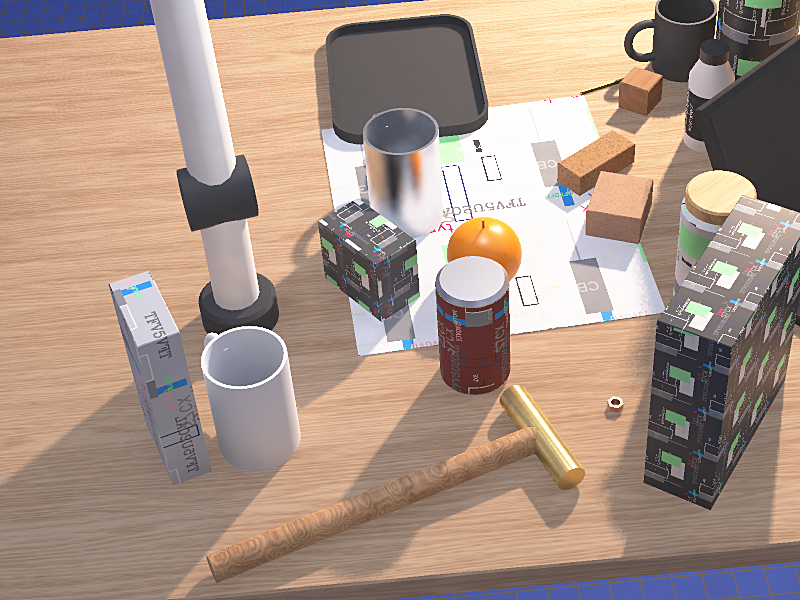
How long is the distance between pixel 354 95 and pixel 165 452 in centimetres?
58.6

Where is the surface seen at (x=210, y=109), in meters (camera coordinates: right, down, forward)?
(-0.166, -0.167, 1.315)

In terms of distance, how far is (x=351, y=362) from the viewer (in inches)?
56.71

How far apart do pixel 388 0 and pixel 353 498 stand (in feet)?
7.793

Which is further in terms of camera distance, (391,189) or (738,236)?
(391,189)

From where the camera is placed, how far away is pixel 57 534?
131.3cm

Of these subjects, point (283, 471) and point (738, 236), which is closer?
point (738, 236)

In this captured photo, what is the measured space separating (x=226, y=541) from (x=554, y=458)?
0.293 m

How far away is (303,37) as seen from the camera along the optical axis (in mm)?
1839

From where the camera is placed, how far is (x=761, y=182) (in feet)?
4.725

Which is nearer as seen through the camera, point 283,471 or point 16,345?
point 283,471

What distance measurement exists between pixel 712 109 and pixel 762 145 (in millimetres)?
79

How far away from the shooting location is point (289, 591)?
4.127 ft

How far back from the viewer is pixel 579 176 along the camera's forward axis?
1.575m

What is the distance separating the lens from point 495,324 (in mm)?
1340

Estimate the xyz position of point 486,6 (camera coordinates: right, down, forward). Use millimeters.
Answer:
(107, -364, 1864)

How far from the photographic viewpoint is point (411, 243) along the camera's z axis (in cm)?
144.2
